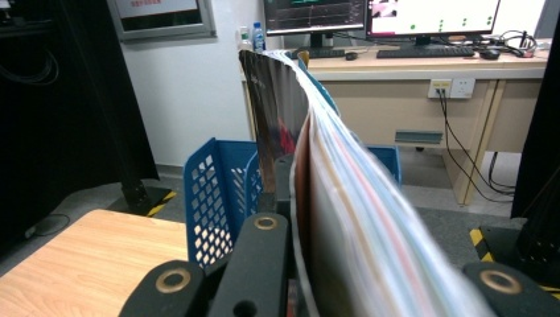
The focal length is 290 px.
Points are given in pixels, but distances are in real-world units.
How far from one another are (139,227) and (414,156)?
1.82 metres

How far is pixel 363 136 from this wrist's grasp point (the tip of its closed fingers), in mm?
1454

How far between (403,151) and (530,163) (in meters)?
0.95

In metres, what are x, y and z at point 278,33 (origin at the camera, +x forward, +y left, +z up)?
(1.762, 0.006, 0.768)

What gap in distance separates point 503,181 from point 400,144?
606mm

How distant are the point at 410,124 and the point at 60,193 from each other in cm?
197.0

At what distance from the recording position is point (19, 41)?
1.29m

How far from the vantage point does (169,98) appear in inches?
68.53

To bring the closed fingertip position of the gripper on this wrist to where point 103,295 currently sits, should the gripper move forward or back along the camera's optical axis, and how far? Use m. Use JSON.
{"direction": "forward", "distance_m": 0.406}

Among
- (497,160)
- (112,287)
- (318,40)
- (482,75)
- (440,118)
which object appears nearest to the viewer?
(112,287)

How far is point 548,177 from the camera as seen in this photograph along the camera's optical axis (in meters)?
1.10

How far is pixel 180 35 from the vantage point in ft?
4.99

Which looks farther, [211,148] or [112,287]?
[112,287]

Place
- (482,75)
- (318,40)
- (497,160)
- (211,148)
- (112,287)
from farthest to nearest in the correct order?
(318,40), (497,160), (482,75), (112,287), (211,148)

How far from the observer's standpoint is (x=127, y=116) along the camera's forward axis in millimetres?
1568

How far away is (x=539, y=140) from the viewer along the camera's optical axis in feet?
3.49

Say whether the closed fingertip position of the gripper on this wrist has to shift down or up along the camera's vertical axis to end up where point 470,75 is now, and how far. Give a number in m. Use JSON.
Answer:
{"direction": "up", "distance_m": 0.355}

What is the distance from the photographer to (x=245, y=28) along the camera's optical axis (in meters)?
1.48

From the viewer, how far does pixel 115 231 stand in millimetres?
672

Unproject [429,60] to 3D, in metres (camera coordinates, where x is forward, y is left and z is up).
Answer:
(1.323, -0.700, 0.456)

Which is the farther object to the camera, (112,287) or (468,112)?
(468,112)

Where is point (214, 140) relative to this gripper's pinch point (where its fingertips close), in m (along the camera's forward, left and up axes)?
(0.299, 0.101, 0.032)

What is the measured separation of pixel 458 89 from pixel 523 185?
18.59 inches

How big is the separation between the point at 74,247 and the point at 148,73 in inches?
51.51

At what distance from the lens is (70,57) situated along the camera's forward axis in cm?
138.0

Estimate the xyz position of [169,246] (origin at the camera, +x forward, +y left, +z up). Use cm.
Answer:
(61.4, 23.5, -18.9)

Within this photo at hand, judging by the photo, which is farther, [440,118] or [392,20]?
[392,20]
